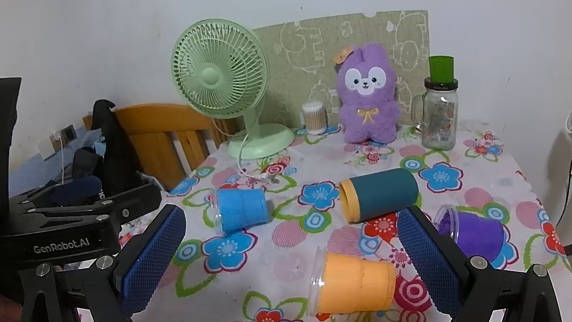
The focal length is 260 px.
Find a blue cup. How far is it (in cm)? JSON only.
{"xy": [239, 209], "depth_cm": 35.0}
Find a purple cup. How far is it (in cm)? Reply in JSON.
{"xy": [473, 230], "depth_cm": 20.4}
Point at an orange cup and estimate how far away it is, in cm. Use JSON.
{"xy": [353, 282], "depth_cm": 19.8}
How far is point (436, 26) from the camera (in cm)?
49.0
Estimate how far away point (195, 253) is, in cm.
33.4
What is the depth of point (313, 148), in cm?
58.7
